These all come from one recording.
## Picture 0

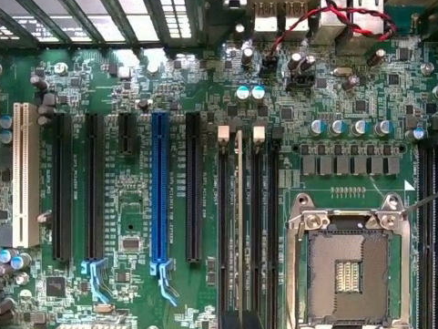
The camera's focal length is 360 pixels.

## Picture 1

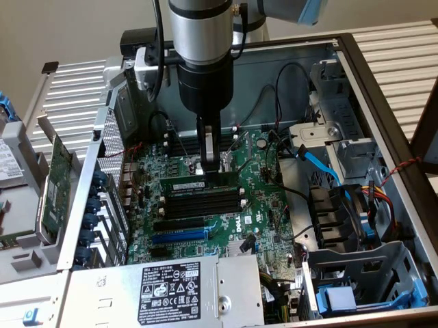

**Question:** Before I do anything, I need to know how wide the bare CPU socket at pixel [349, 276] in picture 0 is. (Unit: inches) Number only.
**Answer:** 1.9

